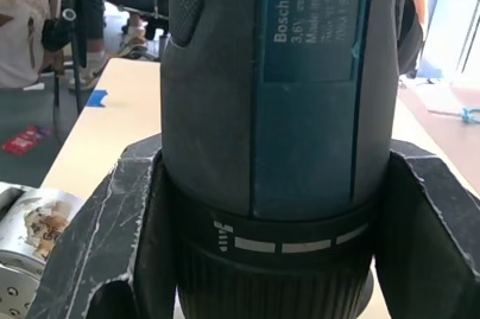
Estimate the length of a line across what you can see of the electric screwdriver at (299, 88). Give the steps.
Actual size ≈ 3.5 cm
Edges: (161, 85), (395, 91)
Apparent size = sqrt((395 - 161)^2 + (91 - 85)^2) = 234 px
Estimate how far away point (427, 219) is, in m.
0.066
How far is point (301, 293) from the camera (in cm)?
7.4
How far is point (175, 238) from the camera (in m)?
0.081
